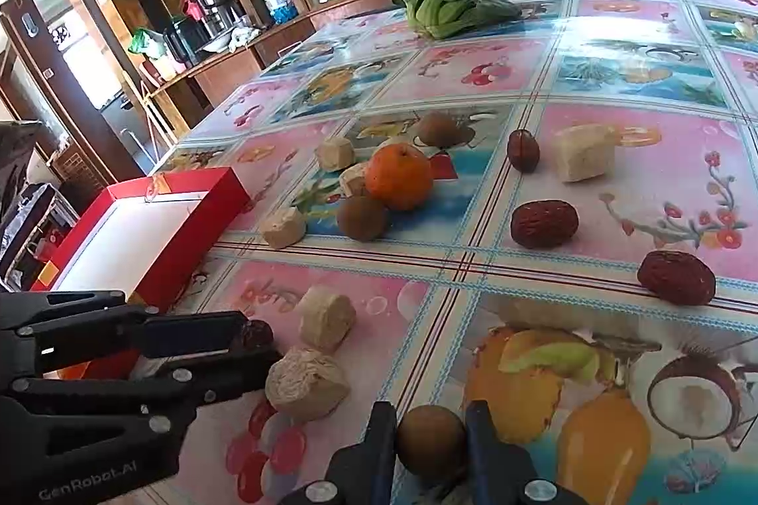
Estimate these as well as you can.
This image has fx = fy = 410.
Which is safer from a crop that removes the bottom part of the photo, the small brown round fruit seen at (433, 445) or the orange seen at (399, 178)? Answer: The orange.
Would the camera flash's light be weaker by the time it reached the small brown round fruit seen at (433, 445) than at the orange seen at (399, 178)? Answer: No.
